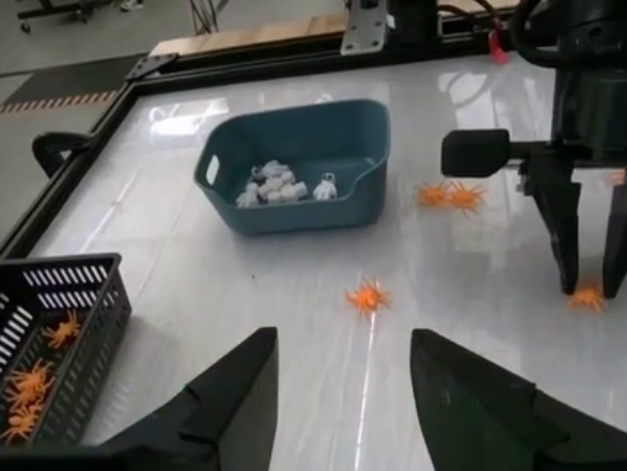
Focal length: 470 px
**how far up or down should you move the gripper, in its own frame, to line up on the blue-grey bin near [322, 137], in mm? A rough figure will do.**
Up by 20 mm.

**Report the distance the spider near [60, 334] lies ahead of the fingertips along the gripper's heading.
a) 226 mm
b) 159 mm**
a) 226 mm

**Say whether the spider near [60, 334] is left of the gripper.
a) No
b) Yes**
b) Yes

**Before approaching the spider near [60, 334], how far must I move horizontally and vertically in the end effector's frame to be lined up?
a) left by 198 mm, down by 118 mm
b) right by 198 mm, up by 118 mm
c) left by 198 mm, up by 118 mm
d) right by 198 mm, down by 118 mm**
a) left by 198 mm, down by 118 mm

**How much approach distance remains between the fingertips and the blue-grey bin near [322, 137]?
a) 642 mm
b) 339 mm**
b) 339 mm

